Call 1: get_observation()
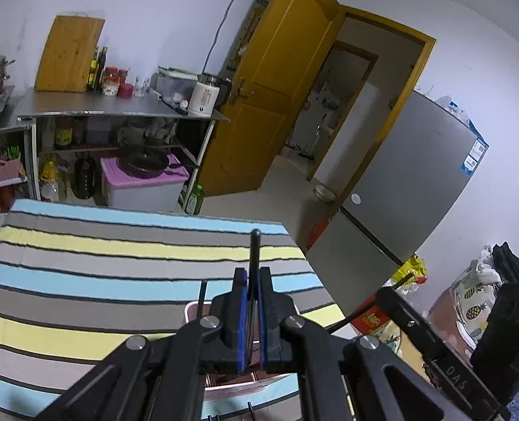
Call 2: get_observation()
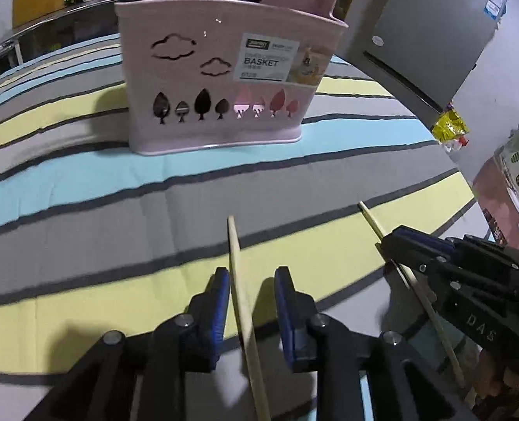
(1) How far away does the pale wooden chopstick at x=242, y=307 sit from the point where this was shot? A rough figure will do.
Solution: 117 millimeters
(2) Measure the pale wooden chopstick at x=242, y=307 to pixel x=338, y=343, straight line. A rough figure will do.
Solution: 62 millimeters
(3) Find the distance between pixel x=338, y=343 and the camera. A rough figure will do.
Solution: 65 millimeters
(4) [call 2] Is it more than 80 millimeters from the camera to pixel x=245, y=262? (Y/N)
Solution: Y
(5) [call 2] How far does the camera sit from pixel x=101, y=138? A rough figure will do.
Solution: 152 millimeters
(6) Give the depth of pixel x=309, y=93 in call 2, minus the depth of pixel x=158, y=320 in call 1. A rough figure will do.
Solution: -165 millimeters
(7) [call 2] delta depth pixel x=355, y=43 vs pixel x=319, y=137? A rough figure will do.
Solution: 1975 millimeters
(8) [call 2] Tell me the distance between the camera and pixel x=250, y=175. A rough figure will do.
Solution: 165 millimeters
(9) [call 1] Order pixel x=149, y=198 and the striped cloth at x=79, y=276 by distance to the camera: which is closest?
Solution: The striped cloth at x=79, y=276
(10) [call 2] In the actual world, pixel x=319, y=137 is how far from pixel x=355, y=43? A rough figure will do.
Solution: 2978 millimeters
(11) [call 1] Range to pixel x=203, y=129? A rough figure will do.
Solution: 1479 millimeters
